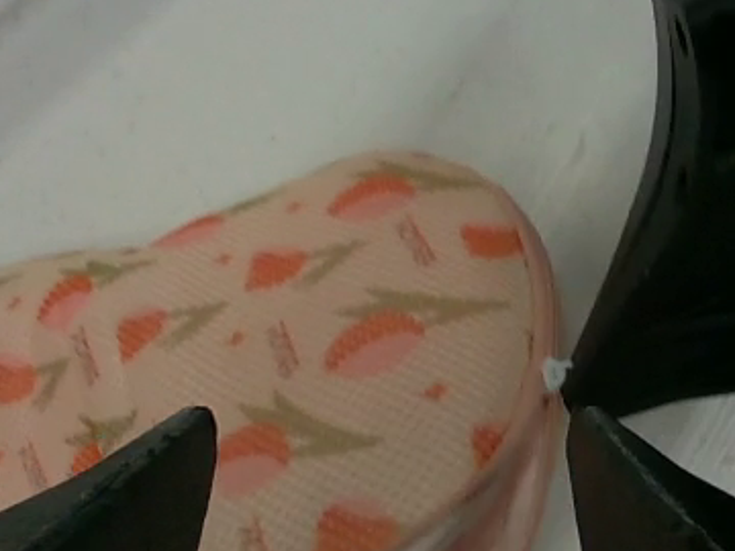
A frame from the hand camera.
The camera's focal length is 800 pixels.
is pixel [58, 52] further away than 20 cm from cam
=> Yes
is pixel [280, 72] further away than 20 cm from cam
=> Yes
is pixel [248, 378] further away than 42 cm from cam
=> No
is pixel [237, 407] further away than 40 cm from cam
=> No
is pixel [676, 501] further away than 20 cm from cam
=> No
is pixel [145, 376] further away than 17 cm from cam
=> Yes
